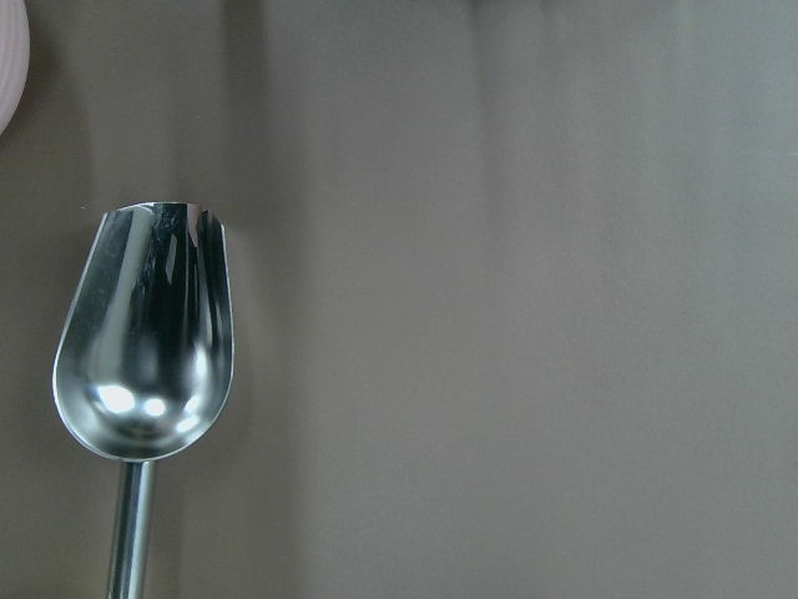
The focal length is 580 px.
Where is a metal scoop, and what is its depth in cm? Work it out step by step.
Pixel: (142, 373)
Edge pixels: (54, 374), (216, 419)
Apparent size = sqrt((216 - 54)^2 + (419 - 374)^2) = 168 px
Actual size ≈ 9.1 cm
Depth = focal length * actual size / apparent size = 580 * 9.1 / 168 = 31.4 cm
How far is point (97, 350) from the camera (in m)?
0.314
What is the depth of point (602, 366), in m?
0.360
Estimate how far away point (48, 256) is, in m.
0.351
